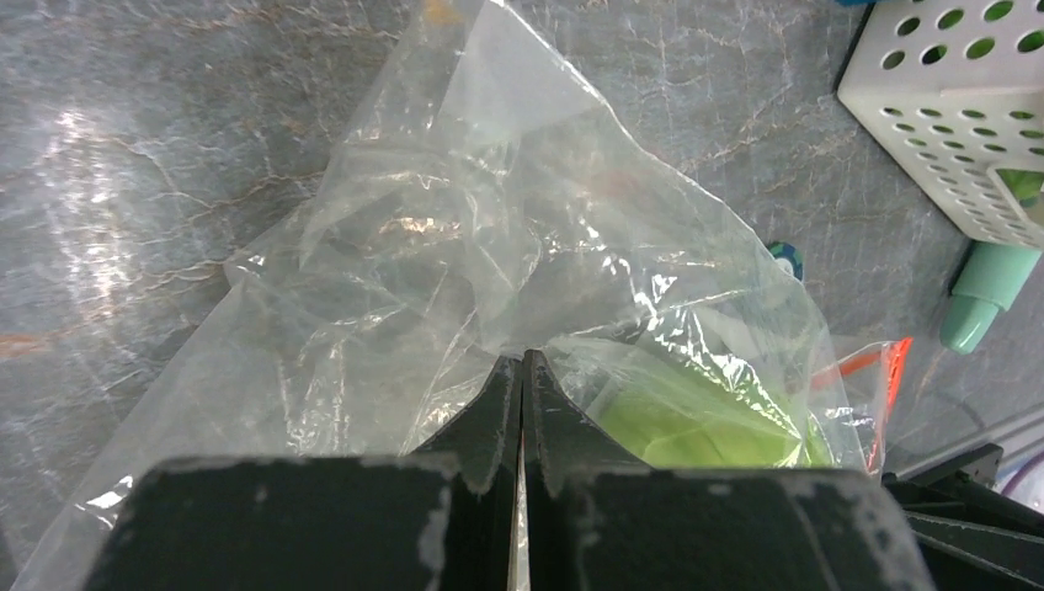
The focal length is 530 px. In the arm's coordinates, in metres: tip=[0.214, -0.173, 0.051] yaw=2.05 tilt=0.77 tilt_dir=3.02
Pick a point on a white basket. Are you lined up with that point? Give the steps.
White basket: pixel (947, 104)
Where the gripper would land if lowered vertically: (465, 323)
Error right in the image ~ 0.186 m
Error up in the image ~ 0.074 m
Image right, in the arm's axes = (cos(yaw), sin(yaw)) = (cos(2.05), sin(2.05)) = (-0.461, 0.887)
Image up, in the arm's axes = (-sin(yaw), cos(yaw)) = (-0.887, -0.461)
Move = error right * image right + error up * image up = 0.186 * (-0.461, 0.887) + 0.074 * (-0.887, -0.461) = (-0.151, 0.131) m
Goal = tip + move = (0.214, -0.173) + (-0.151, 0.131) = (0.063, -0.042) m
Distance to move = sqrt((-0.151)**2 + 0.131**2) = 0.200 m
Lined up (within 0.02 m)? 0.200 >= 0.02, so no
